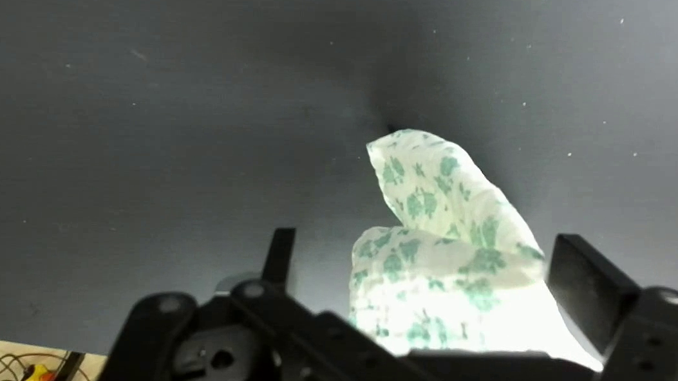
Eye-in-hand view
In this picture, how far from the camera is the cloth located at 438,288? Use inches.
7.4 inches.
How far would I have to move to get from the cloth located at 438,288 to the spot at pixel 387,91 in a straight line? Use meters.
0.177 meters.
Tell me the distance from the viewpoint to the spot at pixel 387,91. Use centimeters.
32.8 centimeters.
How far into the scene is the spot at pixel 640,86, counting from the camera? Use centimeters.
31.7 centimeters.
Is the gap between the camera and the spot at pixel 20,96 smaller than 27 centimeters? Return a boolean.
False
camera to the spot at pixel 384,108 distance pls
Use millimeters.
336 millimeters.
